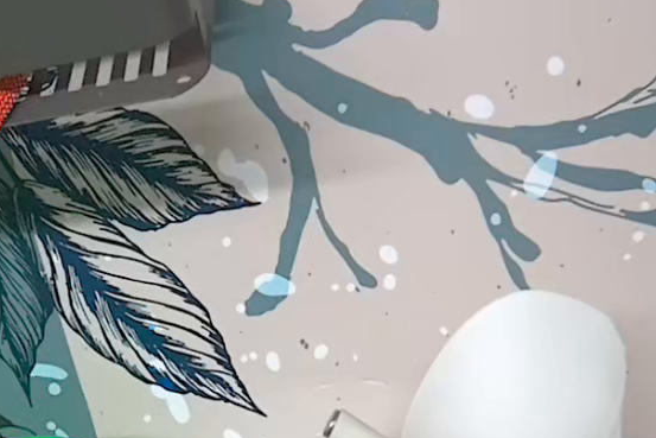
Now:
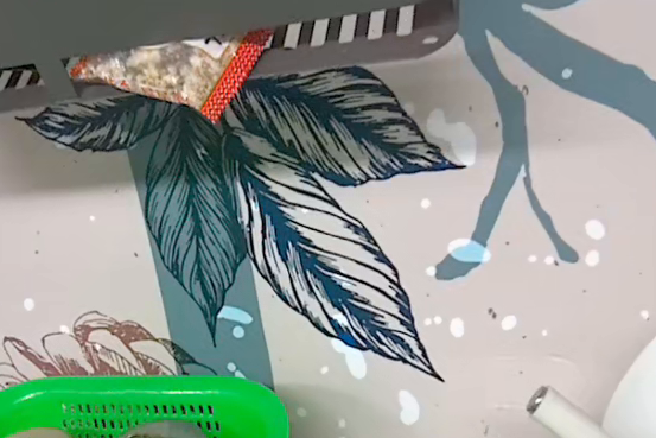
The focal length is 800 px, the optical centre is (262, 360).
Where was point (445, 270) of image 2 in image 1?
[254, 305]
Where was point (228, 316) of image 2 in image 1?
[42, 373]
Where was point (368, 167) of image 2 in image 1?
[166, 211]
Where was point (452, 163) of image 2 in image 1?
[247, 200]
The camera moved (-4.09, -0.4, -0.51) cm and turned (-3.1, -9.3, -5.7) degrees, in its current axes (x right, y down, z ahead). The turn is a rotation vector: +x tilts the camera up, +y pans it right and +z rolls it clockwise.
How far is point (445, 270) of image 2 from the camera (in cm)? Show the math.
In image 1: (254, 305)
Lens distortion: small
With the camera's turn undone = (254, 305) rotated by (3.1, 9.3, 5.7) degrees = (393, 266)
Disparity in x = 393 - 445 = -52 px
Pixels from centre = 393 - 262 = 131 px
Depth = (focal length * move right - pixels from centre * move ahead) / disparity = (800 * (-4.09) - 131 * (-0.51)) / (-52) = (-3272 - (-66.81)) / (-52) = -3205.19 / (-52) = 61.6 cm
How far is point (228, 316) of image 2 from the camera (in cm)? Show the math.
In image 1: (42, 373)
Lens distortion: small
With the camera's turn undone = (42, 373) rotated by (3.1, 9.3, 5.7) degrees = (178, 315)
Disparity in x = 178 - 228 = -50 px
Pixels from centre = 178 - 262 = -84 px
Depth = (focal length * move right - pixels from centre * move ahead) / disparity = (800 * (-4.09) - (-84) * (-0.51)) / (-50) = (-3272 - 42.84) / (-50) = -3314.84 / (-50) = 66.3 cm
